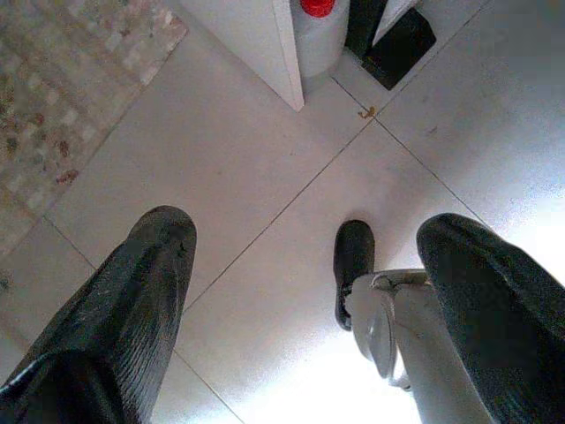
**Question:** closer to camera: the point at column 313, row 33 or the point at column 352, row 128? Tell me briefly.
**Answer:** The point at column 313, row 33 sits closer.

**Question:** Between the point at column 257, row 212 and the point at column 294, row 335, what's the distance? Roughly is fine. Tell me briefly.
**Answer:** Straight line: 234 millimetres.

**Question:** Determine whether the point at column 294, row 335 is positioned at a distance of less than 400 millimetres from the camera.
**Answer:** no

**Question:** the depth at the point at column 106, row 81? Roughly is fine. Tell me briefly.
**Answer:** The point at column 106, row 81 sits about 698 millimetres away.

